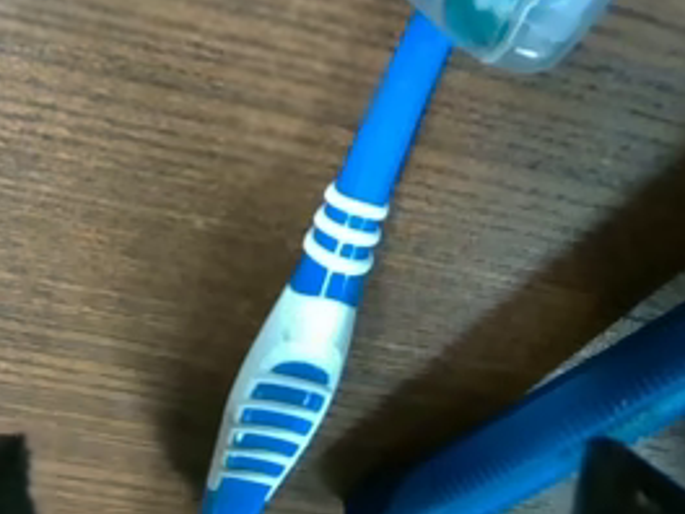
Given 130 mm, is point [224, 9] nearer the camera than that? Answer yes or no.
Answer: Yes.
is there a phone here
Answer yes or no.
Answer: No.
Work out how far point [520, 131] is from point [598, 401]. Use mm.
Answer: 38 mm.
